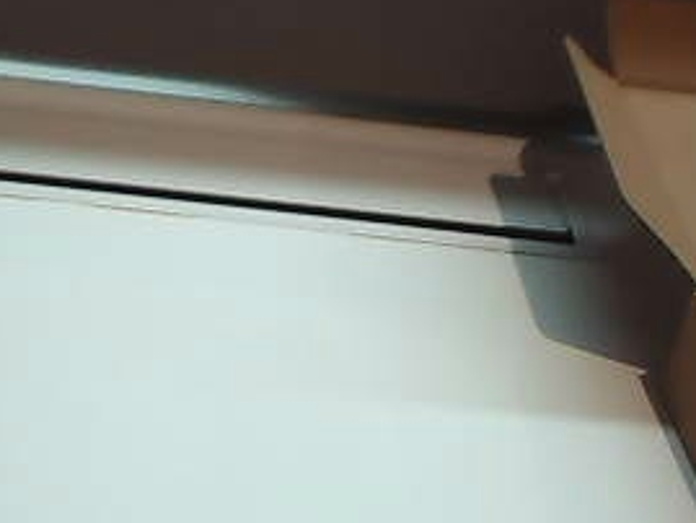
Input: Estimate how far the point at (x=503, y=242) lies from the point at (x=624, y=389) in the physical scene. Use a full sentence.
Output: The vector from the point at (x=624, y=389) to the point at (x=503, y=242) has a length of 5.3 inches.
Input: Estimate how far the point at (x=27, y=42) lies from the point at (x=184, y=296) in the physical scene. Use a full sentence.
Output: The vector from the point at (x=184, y=296) to the point at (x=27, y=42) has a length of 10.3 inches.
Input: Estimate how far the point at (x=210, y=456) lies from the point at (x=102, y=27) in the physical scene. Use a full sentence.
Output: The vector from the point at (x=102, y=27) to the point at (x=210, y=456) has a length of 14.2 inches.
Input: closer one? the point at (x=210, y=456) / the point at (x=624, y=389)
Use a full sentence.
Output: Between the point at (x=210, y=456) and the point at (x=624, y=389), the one that comes first in depth is the point at (x=210, y=456).
Input: How far off is the point at (x=503, y=242) from whoever took this picture? Use a full sentence.
Output: The camera sees the point at (x=503, y=242) at a depth of 26.7 inches.
Input: Tell me how far into the scene the point at (x=27, y=42) sits, measured from the camera. Use a full sentence.
Output: From the lens, the point at (x=27, y=42) is about 29.3 inches away.
